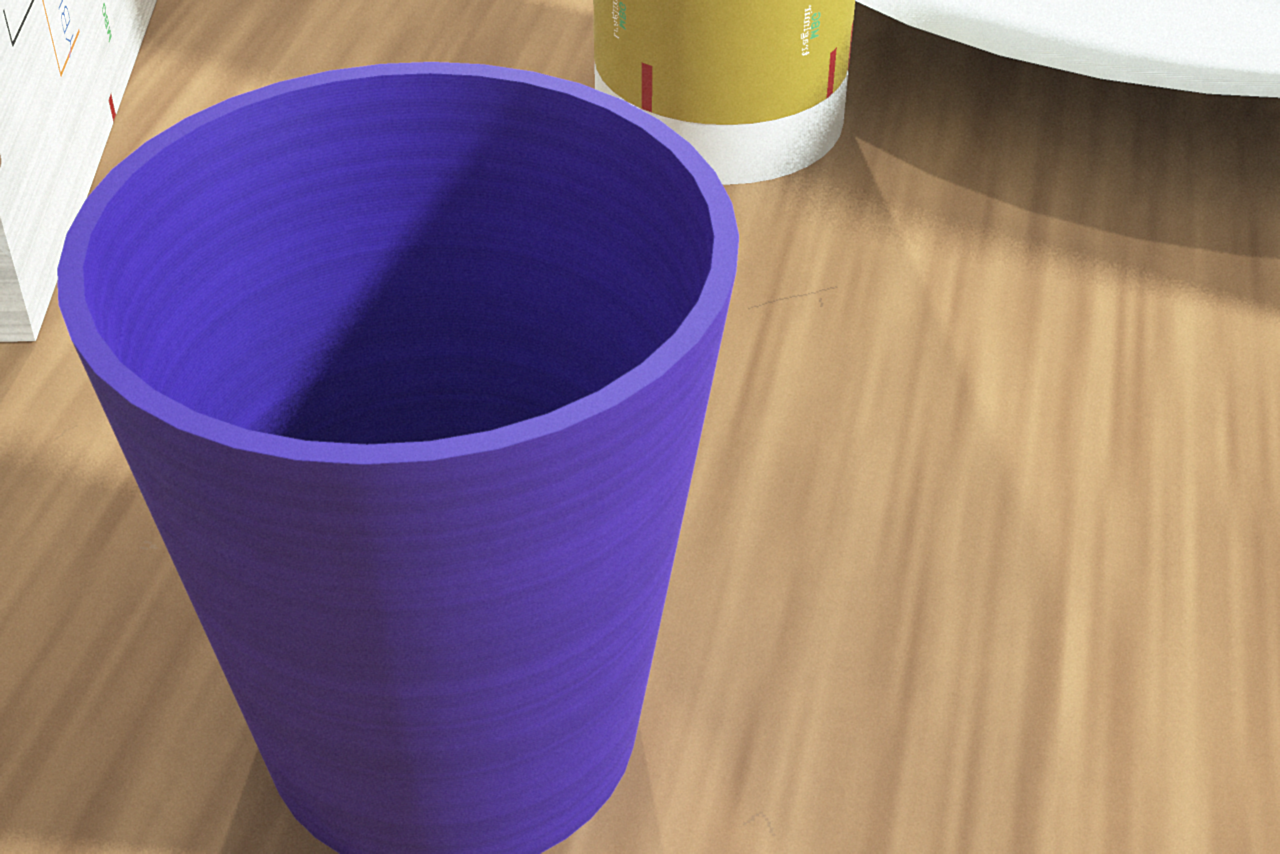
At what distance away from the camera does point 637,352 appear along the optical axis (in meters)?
0.252

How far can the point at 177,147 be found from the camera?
234 millimetres

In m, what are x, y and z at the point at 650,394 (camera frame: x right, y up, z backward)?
(0.001, 0.004, -0.199)

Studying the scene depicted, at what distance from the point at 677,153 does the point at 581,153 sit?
19mm

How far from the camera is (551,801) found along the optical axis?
25.1cm

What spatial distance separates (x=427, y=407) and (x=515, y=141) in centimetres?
4.8

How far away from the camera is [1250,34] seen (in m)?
0.431

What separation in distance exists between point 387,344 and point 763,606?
7.7 centimetres

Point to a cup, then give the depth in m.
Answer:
[407, 317], 0.267 m

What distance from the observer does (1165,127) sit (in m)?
0.407

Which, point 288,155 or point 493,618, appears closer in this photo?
point 493,618

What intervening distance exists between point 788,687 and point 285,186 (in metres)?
0.110

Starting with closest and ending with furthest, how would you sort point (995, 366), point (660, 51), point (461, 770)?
point (461, 770), point (995, 366), point (660, 51)

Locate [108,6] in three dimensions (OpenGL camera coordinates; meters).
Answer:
(-0.119, 0.094, -0.403)

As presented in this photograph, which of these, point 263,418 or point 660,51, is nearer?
point 263,418

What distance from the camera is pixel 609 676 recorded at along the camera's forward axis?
23.8 cm

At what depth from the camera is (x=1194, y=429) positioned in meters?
0.331

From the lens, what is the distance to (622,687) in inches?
9.66
